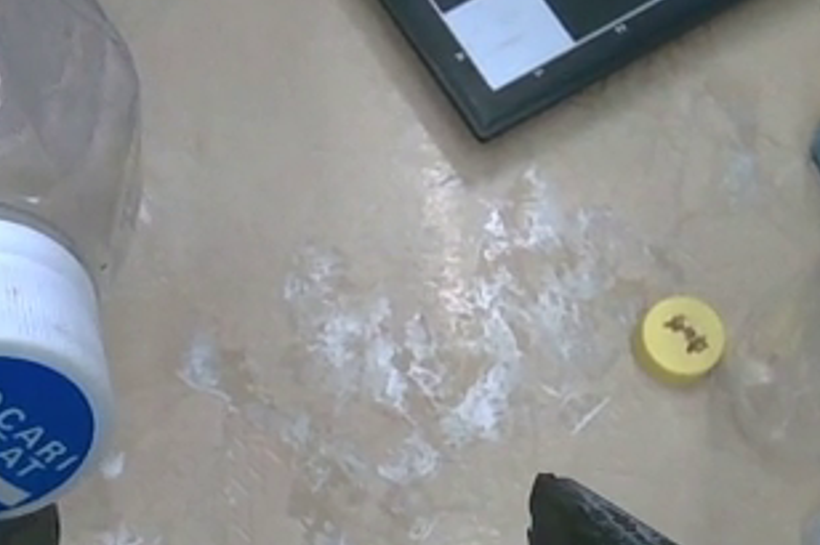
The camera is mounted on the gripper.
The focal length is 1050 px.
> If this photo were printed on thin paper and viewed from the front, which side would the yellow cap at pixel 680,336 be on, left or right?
right
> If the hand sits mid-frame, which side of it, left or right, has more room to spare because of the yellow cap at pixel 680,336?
left
